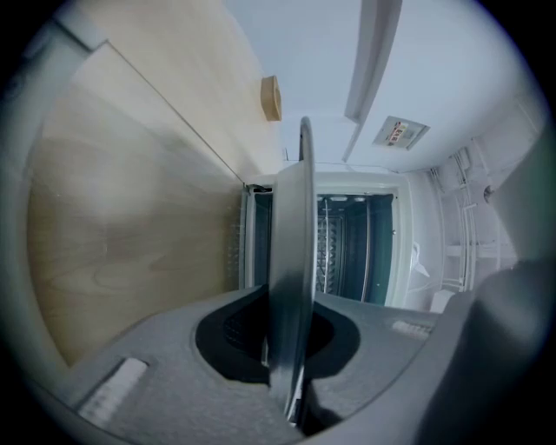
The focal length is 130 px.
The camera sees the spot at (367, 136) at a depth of 107.8 cm.
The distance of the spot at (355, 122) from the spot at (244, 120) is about 139.1 cm.
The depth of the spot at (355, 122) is 100.4 cm.
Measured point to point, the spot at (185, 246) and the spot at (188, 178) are 6.8 cm apart.
